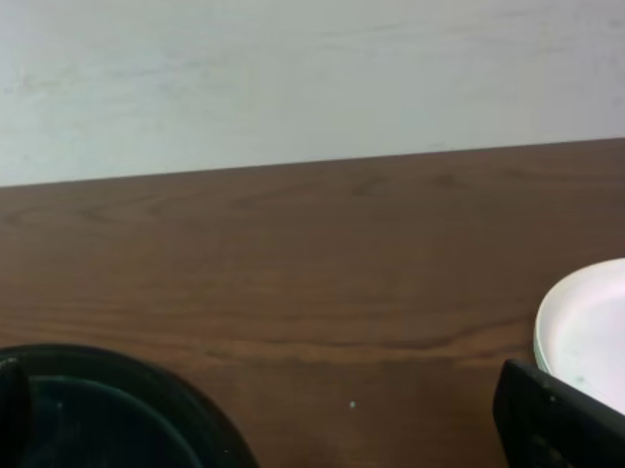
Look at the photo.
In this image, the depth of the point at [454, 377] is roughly 0.31 m.
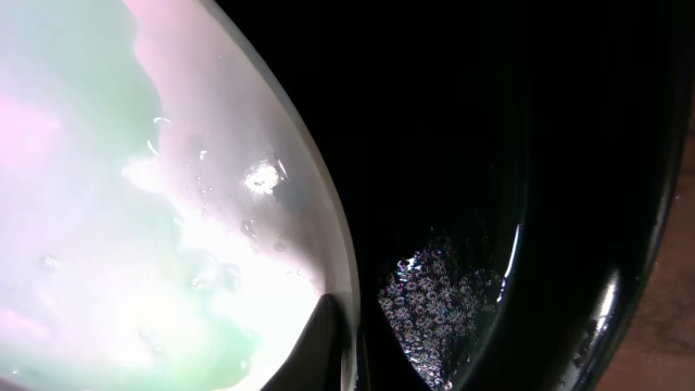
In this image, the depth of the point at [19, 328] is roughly 0.12 m.
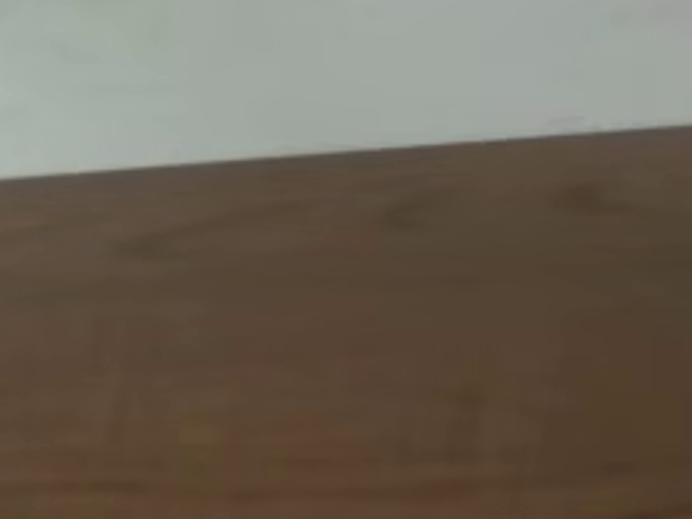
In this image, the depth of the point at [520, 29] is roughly 0.58 m.
